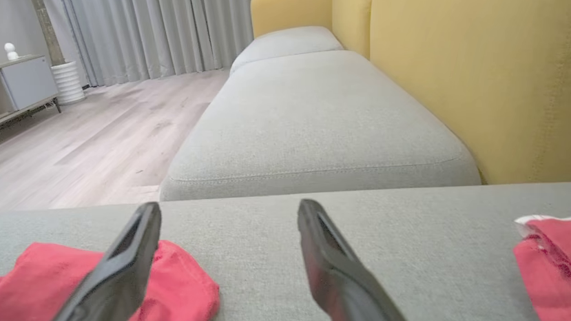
Prompt: How far back from the lens is pixel 32,21?
A. 5 ft
B. 3 ft
C. 10 ft
Response: C.

Prompt: Say the depth of pixel 140,82.
A. 12 ft
B. 33 ft
C. 20 ft
D. 7 ft
Response: A.

Prompt: In terms of distance to the camera, which is greater: pixel 357,151 or pixel 266,81?
A. pixel 357,151
B. pixel 266,81
Response: B.

Prompt: Find the depth of pixel 57,58.
A. 14 ft
B. 10 ft
Response: B.

